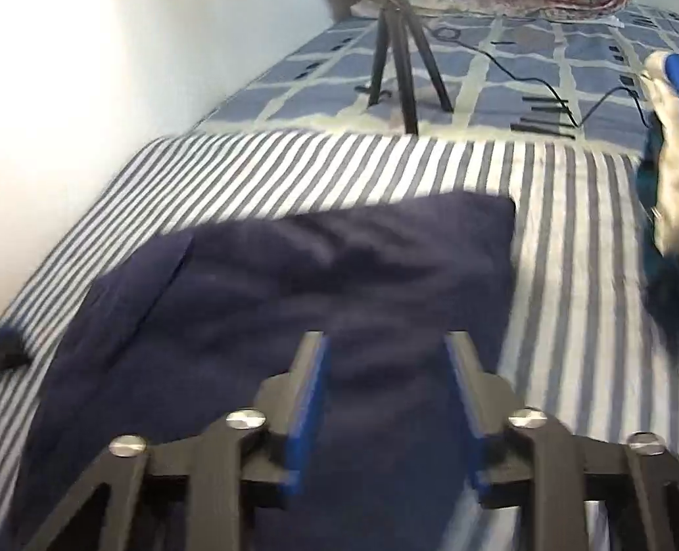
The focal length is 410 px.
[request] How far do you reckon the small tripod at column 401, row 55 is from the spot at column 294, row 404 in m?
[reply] 0.427 m
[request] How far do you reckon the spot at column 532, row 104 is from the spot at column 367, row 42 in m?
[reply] 0.435 m
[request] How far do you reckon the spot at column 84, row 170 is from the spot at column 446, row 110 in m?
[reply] 0.510 m
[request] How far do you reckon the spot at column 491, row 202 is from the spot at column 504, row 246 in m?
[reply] 0.045 m
